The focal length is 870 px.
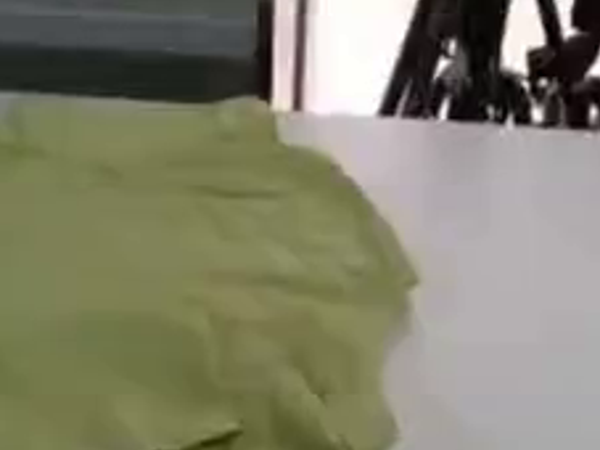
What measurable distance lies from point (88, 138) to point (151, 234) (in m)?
0.119

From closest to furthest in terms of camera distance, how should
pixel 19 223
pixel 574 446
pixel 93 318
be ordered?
pixel 574 446, pixel 93 318, pixel 19 223

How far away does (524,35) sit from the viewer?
1205 mm

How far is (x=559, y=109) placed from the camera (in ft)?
3.759

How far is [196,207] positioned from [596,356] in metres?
0.184

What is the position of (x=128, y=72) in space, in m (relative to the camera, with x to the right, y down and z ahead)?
(-0.257, -0.225, 1.331)

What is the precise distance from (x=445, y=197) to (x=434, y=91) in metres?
0.668

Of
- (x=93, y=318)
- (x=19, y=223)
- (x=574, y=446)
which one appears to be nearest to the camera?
(x=574, y=446)

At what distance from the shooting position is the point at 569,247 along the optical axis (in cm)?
38.8

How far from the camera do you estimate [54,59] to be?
1.313 meters

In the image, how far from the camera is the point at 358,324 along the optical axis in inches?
12.41

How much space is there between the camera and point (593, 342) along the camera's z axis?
0.318 meters

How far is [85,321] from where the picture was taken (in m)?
0.298

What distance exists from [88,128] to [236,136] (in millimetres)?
79

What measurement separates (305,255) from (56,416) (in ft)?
0.437

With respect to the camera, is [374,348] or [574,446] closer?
[574,446]

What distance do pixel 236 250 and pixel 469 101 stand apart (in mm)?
739

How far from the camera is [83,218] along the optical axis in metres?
0.378

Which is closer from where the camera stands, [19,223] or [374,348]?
[374,348]

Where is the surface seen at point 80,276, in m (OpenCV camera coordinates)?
(-0.083, 0.020, 0.332)

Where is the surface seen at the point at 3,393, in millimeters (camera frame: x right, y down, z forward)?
(-91, 52, 265)

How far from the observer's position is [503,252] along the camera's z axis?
1.244 feet
